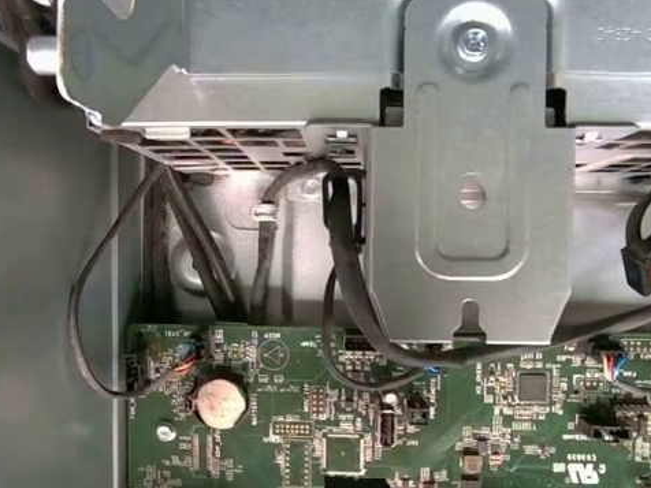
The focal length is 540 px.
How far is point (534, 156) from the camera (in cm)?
12.8
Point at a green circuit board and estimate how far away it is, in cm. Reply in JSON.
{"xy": [487, 444], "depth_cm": 21.2}
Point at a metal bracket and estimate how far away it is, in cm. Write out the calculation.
Pixel: (469, 183)
Endpoints: (368, 164), (572, 170)
Apparent size = sqrt((572 - 368)**2 + (170 - 164)**2) = 204 px
Actual size ~ 4.8 cm
Distance from the camera = focal length * actual size / apparent size = 540 * 4.8 / 204 = 12.7 cm
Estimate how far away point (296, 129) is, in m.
0.139
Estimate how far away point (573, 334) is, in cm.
20.1
